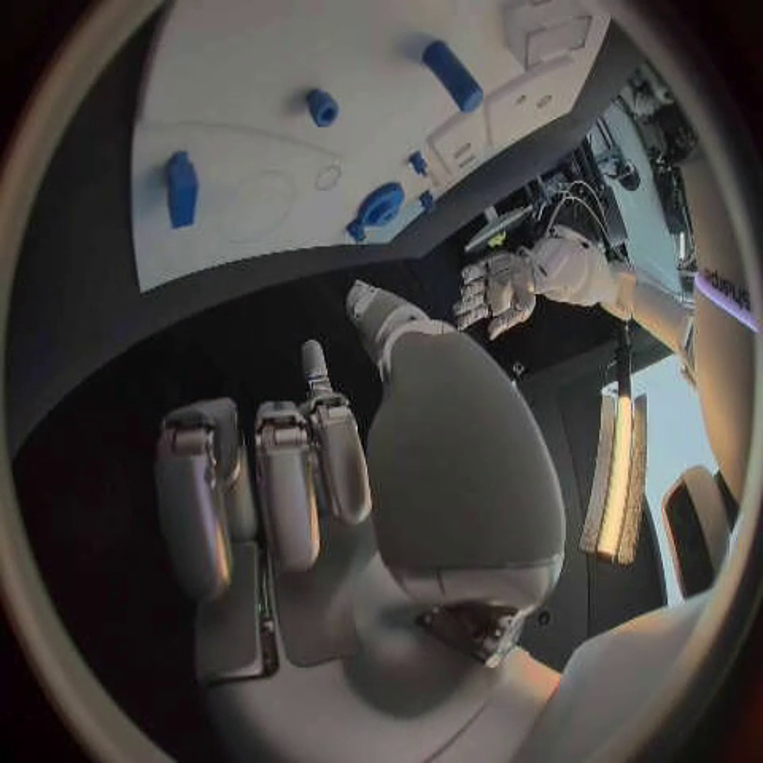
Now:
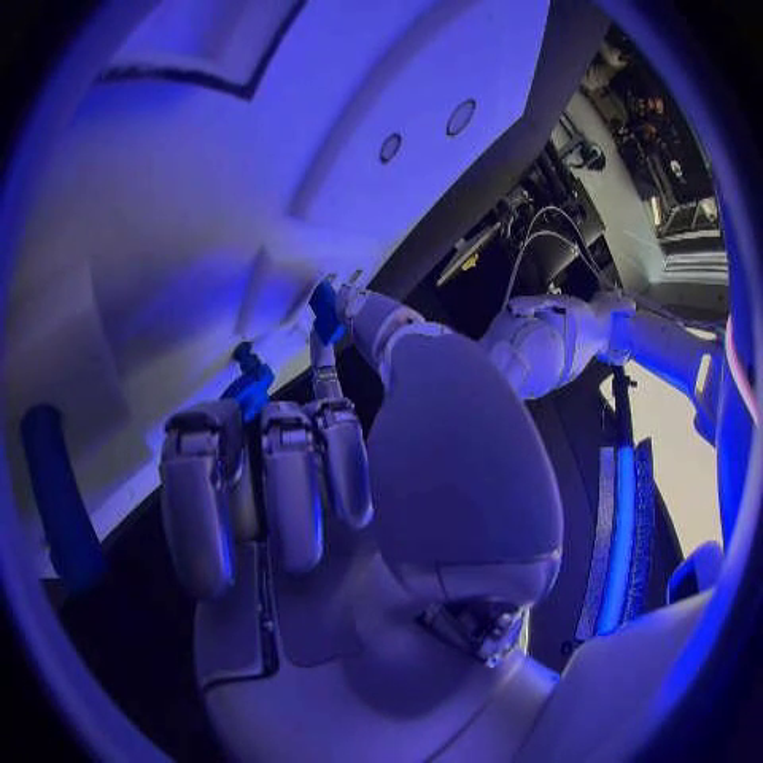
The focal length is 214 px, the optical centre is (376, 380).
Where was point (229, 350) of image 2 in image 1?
[416, 148]
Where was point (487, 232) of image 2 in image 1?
[518, 212]
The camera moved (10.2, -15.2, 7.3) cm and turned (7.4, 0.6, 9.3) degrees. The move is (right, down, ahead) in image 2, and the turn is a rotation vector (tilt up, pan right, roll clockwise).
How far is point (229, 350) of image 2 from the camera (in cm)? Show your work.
In image 1: (416, 148)
Lens distortion: too large to triangulate
Estimated depth ≈ 11.5 cm
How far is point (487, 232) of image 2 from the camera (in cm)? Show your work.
In image 1: (518, 212)
Lens distortion: too large to triangulate
Estimated depth ≈ 119.7 cm
